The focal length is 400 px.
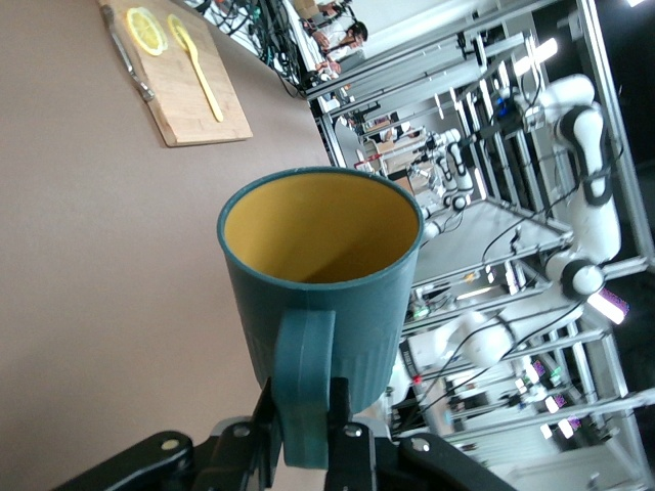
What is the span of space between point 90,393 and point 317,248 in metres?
0.240

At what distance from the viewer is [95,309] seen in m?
0.336

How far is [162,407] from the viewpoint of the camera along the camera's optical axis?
373mm

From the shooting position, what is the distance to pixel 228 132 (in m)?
0.706

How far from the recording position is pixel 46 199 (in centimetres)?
32.4

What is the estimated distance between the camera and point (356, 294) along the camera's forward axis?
129 mm

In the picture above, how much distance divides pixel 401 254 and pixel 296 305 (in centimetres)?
6.3

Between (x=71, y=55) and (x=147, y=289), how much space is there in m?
0.254

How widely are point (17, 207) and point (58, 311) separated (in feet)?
0.278

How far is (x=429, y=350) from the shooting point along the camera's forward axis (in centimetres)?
124.2

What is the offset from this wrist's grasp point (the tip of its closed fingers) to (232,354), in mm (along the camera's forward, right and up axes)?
(356, -118, -75)

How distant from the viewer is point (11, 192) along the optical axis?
29.7 cm

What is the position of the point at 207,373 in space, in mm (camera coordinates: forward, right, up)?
(455, -142, -143)

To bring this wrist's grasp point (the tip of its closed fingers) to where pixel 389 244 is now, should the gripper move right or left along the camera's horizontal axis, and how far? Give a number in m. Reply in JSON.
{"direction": "right", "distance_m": 0.037}

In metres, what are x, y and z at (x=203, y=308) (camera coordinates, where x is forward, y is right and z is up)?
(0.489, -0.158, -0.072)

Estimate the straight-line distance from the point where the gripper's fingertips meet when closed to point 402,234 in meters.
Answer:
0.081

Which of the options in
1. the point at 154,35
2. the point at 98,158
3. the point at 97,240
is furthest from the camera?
the point at 154,35

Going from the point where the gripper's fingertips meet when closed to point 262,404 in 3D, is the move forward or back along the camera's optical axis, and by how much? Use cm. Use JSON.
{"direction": "back", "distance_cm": 2.8}

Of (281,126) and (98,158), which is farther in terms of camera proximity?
(281,126)

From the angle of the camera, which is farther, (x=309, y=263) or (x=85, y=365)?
(x=85, y=365)

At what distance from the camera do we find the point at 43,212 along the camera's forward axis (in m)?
0.318

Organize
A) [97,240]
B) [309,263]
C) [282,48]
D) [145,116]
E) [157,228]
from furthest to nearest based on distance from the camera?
1. [282,48]
2. [145,116]
3. [157,228]
4. [97,240]
5. [309,263]

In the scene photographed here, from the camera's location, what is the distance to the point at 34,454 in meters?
0.256

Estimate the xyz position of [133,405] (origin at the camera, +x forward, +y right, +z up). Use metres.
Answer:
(0.341, -0.171, -0.135)

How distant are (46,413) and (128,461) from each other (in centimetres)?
22.9

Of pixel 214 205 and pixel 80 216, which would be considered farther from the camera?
pixel 214 205

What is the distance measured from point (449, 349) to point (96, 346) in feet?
3.560
